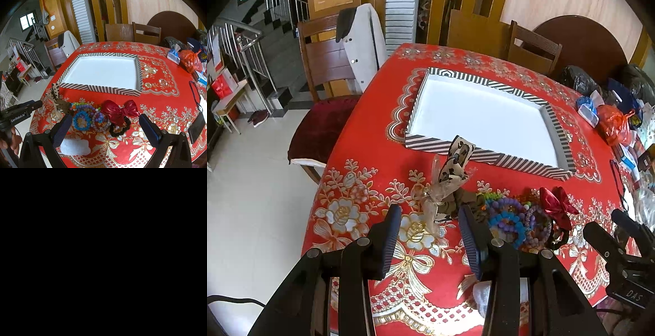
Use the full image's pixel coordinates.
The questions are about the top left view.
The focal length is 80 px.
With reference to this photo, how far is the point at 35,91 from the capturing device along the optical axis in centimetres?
150.4

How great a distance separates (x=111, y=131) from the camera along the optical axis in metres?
0.192

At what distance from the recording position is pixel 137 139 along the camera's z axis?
0.571 ft

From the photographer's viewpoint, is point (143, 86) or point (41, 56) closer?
point (143, 86)

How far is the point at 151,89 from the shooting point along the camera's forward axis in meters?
0.262

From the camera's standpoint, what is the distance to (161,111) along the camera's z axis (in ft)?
0.682

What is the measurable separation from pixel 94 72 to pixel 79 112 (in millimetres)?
195

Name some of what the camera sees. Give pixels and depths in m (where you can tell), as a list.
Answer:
- red bow (119,110): 0.206 m
- striped tray (101,89): 0.261 m
- blue bracelet (81,122)
- purple bracelet (99,118)
- red cloth (161,103): 0.224 m
- black scrunchie (119,127)

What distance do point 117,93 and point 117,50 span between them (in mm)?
340

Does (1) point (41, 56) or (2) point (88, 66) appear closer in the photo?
(2) point (88, 66)

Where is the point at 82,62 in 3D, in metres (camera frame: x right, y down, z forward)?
(-0.123, -0.169, 0.420)

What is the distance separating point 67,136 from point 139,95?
0.876 feet

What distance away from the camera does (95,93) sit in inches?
11.13

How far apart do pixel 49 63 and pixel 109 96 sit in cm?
243.7

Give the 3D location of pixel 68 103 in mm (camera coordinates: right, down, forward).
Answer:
(-109, 38, 225)

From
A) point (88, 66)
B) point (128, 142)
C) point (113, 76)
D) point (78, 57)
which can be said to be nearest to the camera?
point (128, 142)

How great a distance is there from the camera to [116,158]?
151 mm

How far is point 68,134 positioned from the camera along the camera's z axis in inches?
7.98
